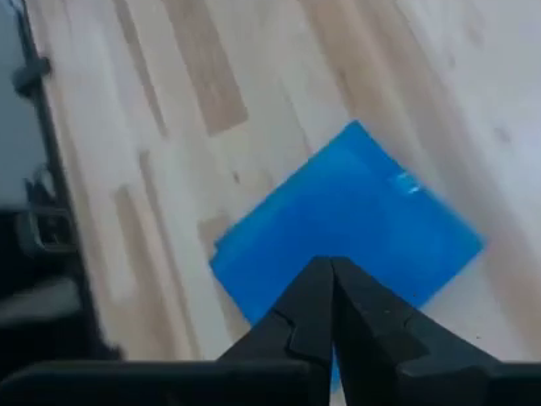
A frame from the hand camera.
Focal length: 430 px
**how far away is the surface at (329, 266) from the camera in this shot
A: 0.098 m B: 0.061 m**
A

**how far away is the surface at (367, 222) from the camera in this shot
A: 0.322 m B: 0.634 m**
A

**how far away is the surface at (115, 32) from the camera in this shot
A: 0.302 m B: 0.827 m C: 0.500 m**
C

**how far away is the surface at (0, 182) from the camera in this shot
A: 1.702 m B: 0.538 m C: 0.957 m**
B

